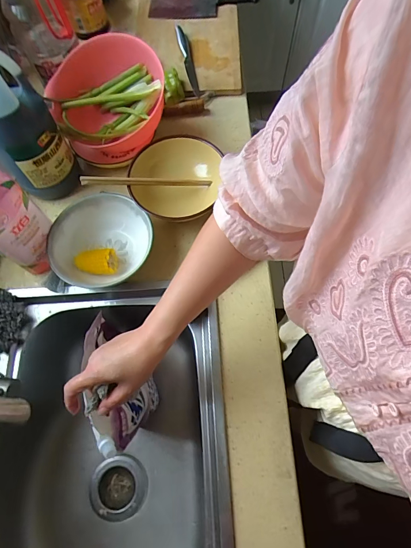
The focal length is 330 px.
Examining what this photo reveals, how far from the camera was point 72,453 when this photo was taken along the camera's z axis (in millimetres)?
624

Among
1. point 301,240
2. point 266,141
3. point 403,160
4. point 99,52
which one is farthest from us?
point 99,52

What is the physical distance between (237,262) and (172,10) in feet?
1.913

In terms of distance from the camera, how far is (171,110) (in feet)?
2.113

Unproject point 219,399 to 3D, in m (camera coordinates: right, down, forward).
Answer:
(0.021, 0.194, 0.508)

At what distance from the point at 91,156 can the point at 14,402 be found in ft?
1.582

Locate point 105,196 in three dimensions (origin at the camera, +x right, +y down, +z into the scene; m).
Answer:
(-0.171, -0.132, 0.556)

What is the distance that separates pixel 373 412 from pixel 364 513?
3.487 feet

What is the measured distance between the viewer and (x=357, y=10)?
0.188m

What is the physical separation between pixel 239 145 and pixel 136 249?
30.6 cm

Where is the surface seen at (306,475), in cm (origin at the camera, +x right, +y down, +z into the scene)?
(35.3, 70.4, 114.1)

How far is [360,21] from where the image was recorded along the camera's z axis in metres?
0.184

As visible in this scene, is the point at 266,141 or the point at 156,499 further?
the point at 156,499

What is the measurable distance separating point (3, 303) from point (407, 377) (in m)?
0.564

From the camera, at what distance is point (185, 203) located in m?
0.622

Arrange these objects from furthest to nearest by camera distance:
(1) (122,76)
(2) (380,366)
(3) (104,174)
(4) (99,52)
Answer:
(3) (104,174) > (1) (122,76) > (4) (99,52) > (2) (380,366)

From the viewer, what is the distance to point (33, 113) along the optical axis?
512 mm

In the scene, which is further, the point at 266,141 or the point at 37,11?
the point at 37,11

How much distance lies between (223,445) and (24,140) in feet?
1.766

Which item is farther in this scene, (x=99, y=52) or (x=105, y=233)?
(x=105, y=233)

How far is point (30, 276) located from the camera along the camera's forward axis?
0.572 meters

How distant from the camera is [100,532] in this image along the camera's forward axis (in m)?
0.586

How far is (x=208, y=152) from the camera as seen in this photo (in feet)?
1.933
